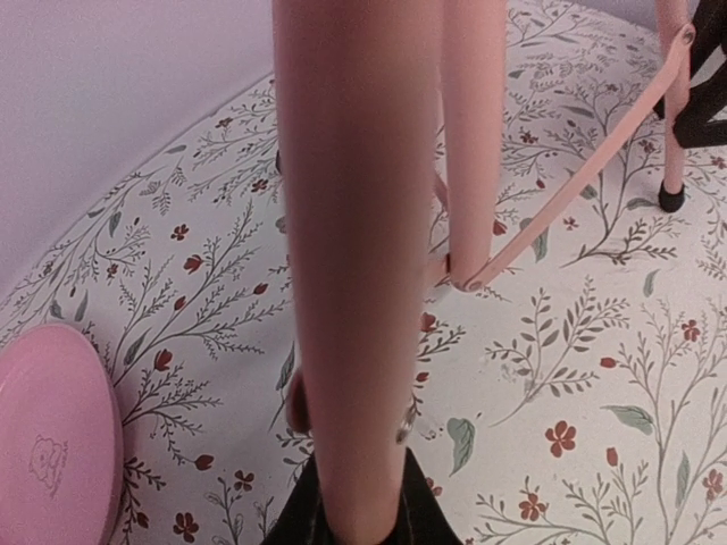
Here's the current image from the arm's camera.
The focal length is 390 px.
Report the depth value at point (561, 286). The estimated depth of point (561, 286) from the camera is 0.200 metres.
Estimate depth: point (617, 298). From the viewpoint of this photo, point (617, 298) is 0.188 metres away.
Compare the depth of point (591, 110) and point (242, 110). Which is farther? Ranking point (591, 110) and point (242, 110) by depth, the farther comes out as point (242, 110).
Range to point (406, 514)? Judging by eye, point (406, 514) is 0.063 metres from the camera.
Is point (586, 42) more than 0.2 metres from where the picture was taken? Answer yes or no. yes
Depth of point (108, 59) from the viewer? From where the picture was taken, point (108, 59) is about 0.299 metres away.
